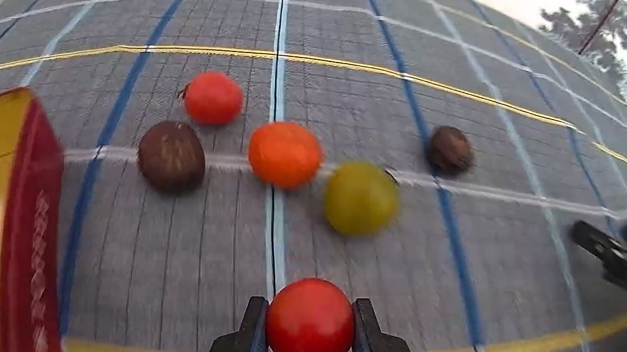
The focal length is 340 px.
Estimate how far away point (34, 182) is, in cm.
12.1
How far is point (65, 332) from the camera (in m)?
0.123
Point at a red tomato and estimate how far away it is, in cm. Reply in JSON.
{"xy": [211, 98], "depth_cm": 17.8}
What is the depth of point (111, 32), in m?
0.233
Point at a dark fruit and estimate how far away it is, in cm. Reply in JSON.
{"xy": [171, 153], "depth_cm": 15.5}
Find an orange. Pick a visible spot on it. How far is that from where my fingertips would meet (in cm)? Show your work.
Where the fingertips would meet: at (307, 307), depth ~ 13.1 cm
Orange: at (283, 151), depth ~ 16.1 cm
Ahead = object depth - fingertip depth = 16.1 - 13.1 = 3.0 cm
Right of the fingertips ~ -1.1 cm
Down from the fingertips ~ -6.7 cm
Total distance = sqrt(ahead**2 + right**2 + down**2) = sqrt(3.0**2 + (-1.1)**2 + (-6.7)**2) = 7.4 cm
